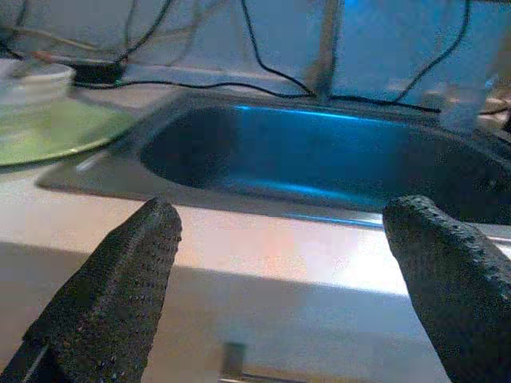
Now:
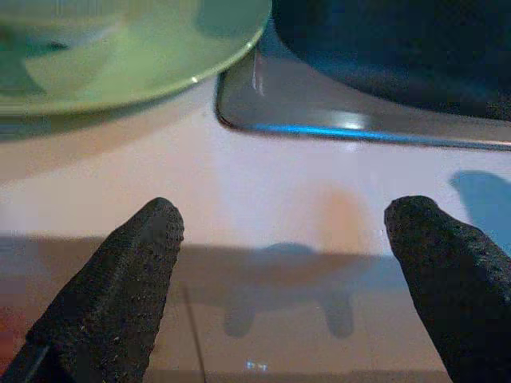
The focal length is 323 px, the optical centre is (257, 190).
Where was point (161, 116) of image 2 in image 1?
[7, 179]
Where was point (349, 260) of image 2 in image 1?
[53, 257]
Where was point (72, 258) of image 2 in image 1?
out of view
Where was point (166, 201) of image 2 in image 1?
on the gripper
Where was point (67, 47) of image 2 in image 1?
out of view
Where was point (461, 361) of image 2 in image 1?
on the gripper
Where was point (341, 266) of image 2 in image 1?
[48, 260]
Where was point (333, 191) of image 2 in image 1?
[75, 221]
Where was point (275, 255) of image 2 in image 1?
[8, 250]
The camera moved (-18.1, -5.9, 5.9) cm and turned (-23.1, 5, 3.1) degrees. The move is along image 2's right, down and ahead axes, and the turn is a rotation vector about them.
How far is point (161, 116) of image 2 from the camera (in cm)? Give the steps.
Same point in image 1: (7, 179)
Lens distortion: small
Corrected for the turn = (7, 179) rotated by (23.1, -5, -3.1) degrees = (-74, 50)
Parallax in x = -74 − 161 = -235 px
Pixels from centre = -74 − 257 = -331 px
Depth = (focal length × move right − pixels from centre × move ahead) / parallax = (323 × (-18.1) − (-331) × 5.9) / (-235) = (-5846.3 − (-1952.9)) / (-235) = -3893.4 / (-235) = 16.6 cm
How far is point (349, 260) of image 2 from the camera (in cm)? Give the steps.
Same point in image 1: (53, 257)
Lens distortion: small
Corrected for the turn = (53, 257) rotated by (23.1, -5, -3.1) degrees = (14, 137)
Parallax in x = 14 − 349 = -335 px
Pixels from centre = 14 − 257 = -243 px
Depth = (focal length × move right − pixels from centre × move ahead) / parallax = (323 × (-18.1) − (-243) × 5.9) / (-335) = (-5846.3 − (-1433.7)) / (-335) = -4412.6 / (-335) = 13.2 cm
